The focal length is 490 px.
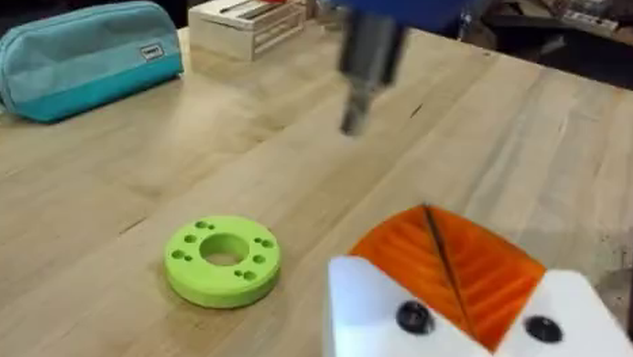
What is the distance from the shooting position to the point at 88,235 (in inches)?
15.47

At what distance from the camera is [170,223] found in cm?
41.7

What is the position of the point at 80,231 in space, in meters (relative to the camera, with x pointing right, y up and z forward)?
(-0.192, -0.043, 0.396)

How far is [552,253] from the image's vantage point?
446mm

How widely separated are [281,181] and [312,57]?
0.330 meters

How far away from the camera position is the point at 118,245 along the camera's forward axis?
0.388 meters

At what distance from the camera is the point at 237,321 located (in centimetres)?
34.2

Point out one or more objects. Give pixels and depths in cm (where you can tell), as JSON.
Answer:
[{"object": "wooden box", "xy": [248, 21], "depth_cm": 69.1}, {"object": "lime-green ring", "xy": [222, 261]}, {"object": "teal pouch", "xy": [79, 60], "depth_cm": 53.3}]

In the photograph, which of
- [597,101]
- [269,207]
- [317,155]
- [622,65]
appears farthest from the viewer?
[622,65]

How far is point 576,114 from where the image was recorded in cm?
69.8

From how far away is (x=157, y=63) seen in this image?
1.991 ft

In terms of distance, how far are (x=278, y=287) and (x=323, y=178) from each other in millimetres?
156

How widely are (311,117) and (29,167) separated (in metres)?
0.307

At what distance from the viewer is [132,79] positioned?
584 millimetres

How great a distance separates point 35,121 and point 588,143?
2.137 ft

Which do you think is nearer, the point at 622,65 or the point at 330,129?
the point at 330,129

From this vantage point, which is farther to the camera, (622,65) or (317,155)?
(622,65)

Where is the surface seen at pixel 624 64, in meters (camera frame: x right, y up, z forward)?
(0.871, 0.322, 1.434)
